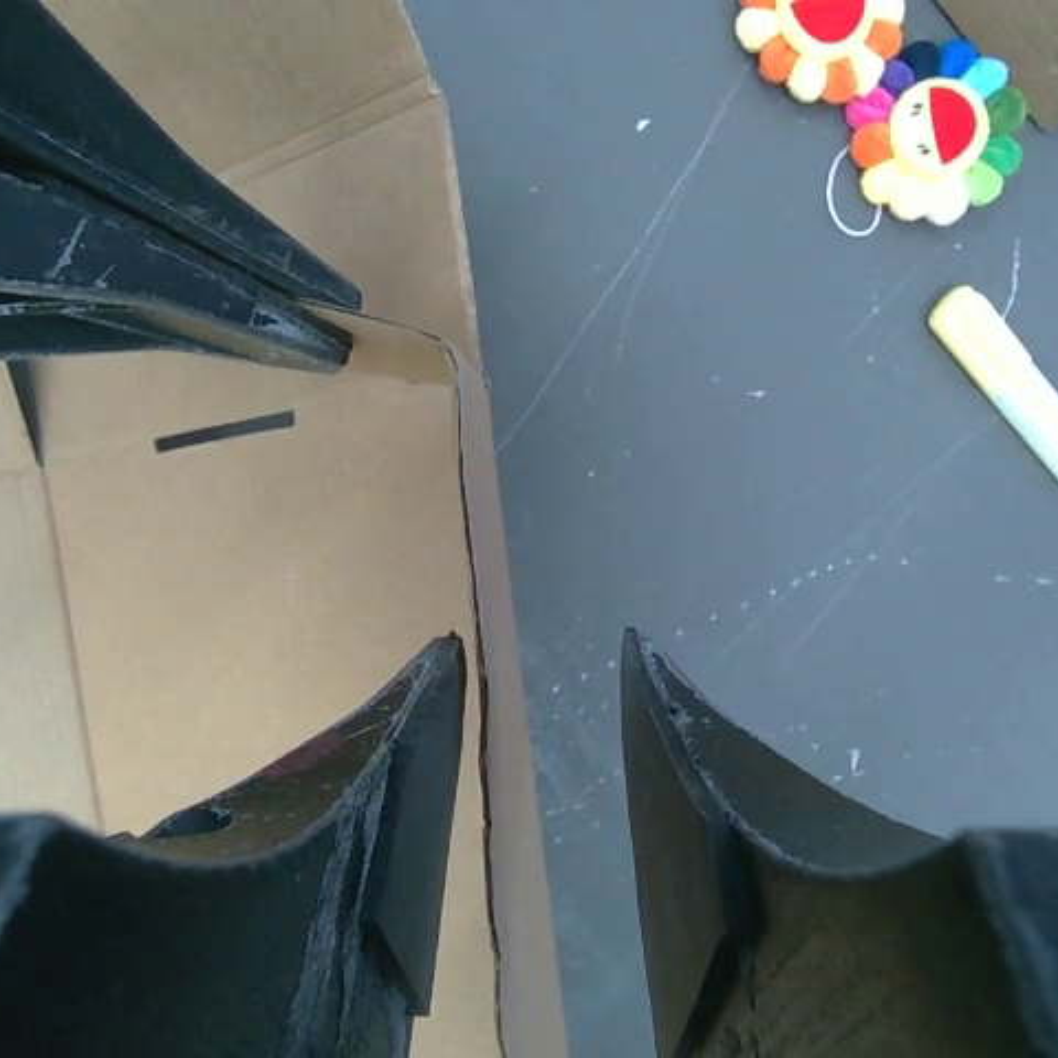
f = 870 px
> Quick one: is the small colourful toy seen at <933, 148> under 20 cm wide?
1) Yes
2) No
1
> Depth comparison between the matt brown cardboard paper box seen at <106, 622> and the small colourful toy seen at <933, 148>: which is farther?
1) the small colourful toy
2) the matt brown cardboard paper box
1
